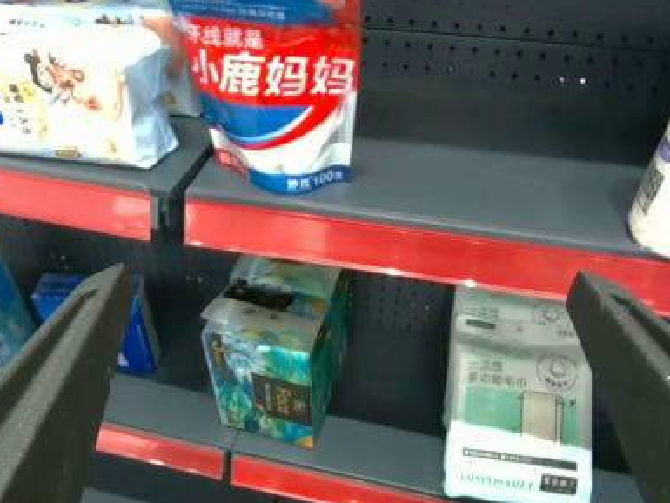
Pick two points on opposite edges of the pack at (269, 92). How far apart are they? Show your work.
Real span ≈ 12.5 cm
Edge pixels: (201, 92), (355, 92)
Apparent span = 355 − 201 = 154 px
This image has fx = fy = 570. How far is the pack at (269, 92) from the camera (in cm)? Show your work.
Depth = focal length × real span ÷ apparent span = 570 × 12.5 ÷ 154 = 46.3 cm
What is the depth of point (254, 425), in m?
0.74
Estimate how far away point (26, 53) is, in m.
0.45
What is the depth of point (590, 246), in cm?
43.6
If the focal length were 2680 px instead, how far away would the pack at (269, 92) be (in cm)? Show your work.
Depth = focal length × real span ÷ apparent span = 2680 × 12.5 ÷ 154 = 217.5 cm
